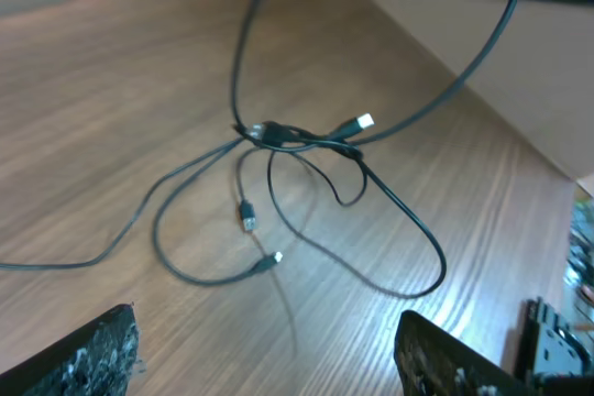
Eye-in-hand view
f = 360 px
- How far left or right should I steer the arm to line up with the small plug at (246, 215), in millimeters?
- 27 millimeters to the left
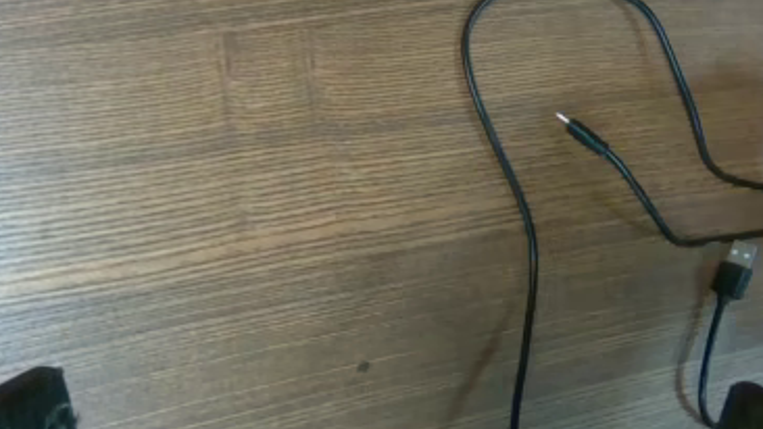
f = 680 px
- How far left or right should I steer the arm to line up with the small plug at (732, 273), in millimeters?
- 167 millimeters to the right
